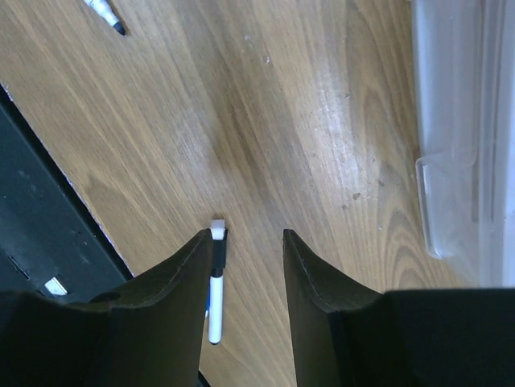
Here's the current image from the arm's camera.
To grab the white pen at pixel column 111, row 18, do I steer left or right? left
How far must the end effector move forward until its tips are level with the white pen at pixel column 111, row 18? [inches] 3.2 inches
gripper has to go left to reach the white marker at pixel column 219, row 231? yes
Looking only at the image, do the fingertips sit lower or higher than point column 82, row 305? higher
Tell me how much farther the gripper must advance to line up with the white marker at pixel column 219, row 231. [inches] 1.1 inches
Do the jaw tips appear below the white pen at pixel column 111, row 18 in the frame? yes
